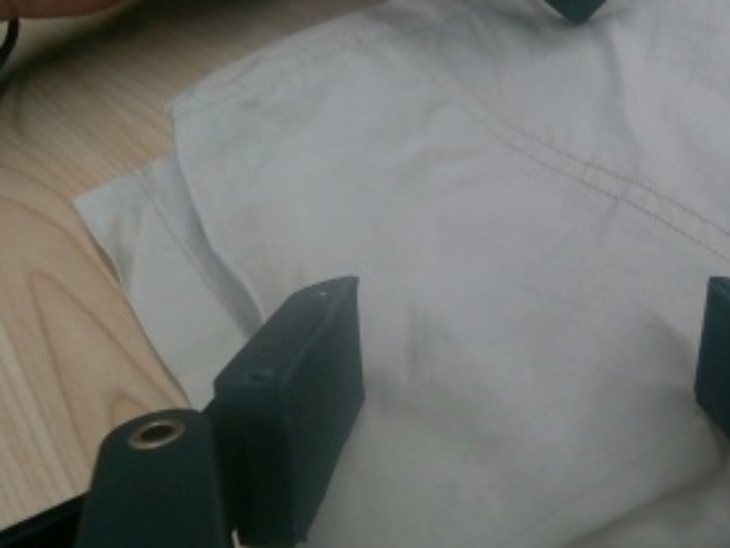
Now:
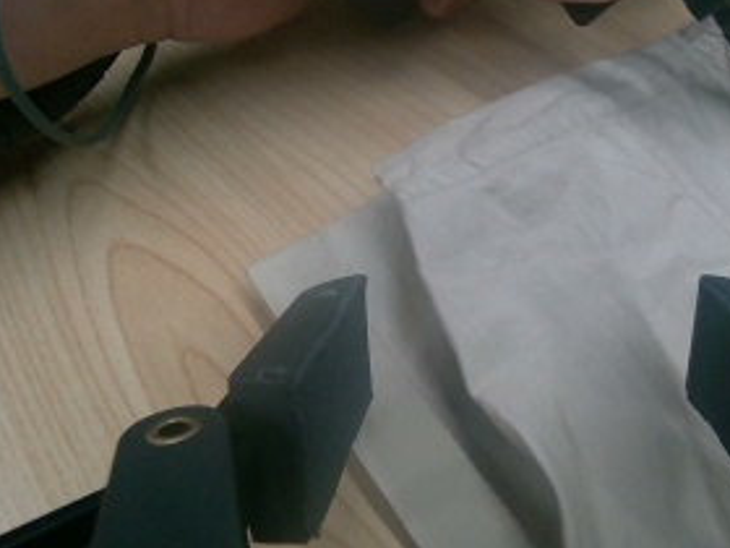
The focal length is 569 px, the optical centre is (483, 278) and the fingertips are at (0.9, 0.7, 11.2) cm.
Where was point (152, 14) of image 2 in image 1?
out of view
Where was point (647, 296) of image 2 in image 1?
[389, 183]
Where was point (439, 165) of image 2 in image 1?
[212, 89]
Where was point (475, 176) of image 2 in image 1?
[239, 93]
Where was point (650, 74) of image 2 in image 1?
[444, 4]
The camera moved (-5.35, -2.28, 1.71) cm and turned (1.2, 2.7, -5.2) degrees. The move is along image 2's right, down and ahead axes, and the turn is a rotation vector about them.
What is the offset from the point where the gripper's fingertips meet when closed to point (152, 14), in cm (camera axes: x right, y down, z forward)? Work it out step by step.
In image 1: out of view, so can't triangulate
Depth ≈ 13.9 cm
Right of the camera = (x − centre x) × depth / focal length = (152 − 483) × 13.9 / 569 = -8.1 cm
Down from the camera = (y − centre y) × depth / focal length = (14 − 278) × 13.9 / 569 = -6.4 cm
From the fingertips = (right, down, depth) − fingertips = (-8.1, -6.4, 13.9) − (0.9, 0.7, 11.2) = (-9.0, -7.1, 2.7) cm
Would closing now pinch that exact spot? no
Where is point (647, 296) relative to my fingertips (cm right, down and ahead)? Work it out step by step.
In image 1: (389, 183)
Lens distortion: small
Without the rotation = (389, 183) rotated by (-1.2, -2.7, 5.2) degrees = (370, 185)
Disparity in x = 370 − 647 = -277 px
Pixels from centre = 370 − 483 = -113 px
Depth = (focal length × move right − pixels from centre × move ahead) / disparity = (569 × (-5.35) − (-113) × 1.71) / (-277) = (-3044.15 − (-193.23)) / (-277) = -2850.92 / (-277) = 10.3 cm
Right of the camera = (x − centre x) × depth / focal length = (647 − 483) × 10.3 / 569 = 3.0 cm
Down from the camera = (y − centre y) × depth / focal length = (296 − 278) × 10.3 / 569 = 0.3 cm
From the fingertips = (right, down, depth) − fingertips = (3.0, 0.3, 10.3) − (0.9, 0.7, 11.2) = (2.1, -0.4, -0.9) cm
Would closing now pinch that exact spot? maybe
